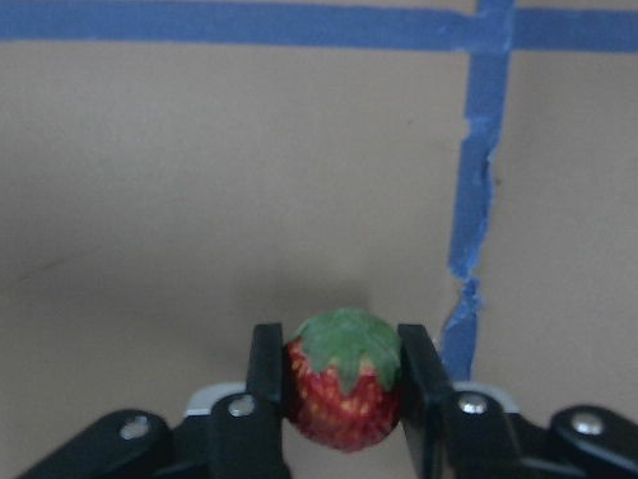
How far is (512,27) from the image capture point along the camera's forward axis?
143 mm

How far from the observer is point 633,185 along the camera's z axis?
0.507ft

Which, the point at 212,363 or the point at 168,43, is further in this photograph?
the point at 212,363

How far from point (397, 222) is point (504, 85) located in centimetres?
4.2

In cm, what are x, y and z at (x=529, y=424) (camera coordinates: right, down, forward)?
(3.8, 3.4, 11.0)

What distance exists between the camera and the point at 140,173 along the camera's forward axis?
15.0 centimetres

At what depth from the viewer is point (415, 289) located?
16.0 centimetres

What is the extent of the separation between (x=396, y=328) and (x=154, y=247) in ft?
0.224

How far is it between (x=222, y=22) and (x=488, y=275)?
9.4 centimetres

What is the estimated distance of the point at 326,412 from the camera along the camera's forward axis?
0.134m

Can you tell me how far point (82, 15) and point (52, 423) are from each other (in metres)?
0.112

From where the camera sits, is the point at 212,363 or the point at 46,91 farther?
the point at 212,363

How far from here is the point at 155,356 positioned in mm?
164

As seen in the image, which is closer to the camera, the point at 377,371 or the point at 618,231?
the point at 377,371

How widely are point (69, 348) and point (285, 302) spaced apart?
2.41 inches

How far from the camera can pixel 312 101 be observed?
0.147 m

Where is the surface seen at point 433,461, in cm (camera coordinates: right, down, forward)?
(2.3, 4.5, 12.2)

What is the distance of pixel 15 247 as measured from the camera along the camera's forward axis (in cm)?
15.5

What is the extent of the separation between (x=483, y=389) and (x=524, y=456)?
2.7 centimetres

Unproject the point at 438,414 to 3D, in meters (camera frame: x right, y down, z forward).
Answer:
(0.024, 0.036, 0.124)

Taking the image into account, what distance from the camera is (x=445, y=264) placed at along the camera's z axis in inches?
6.25
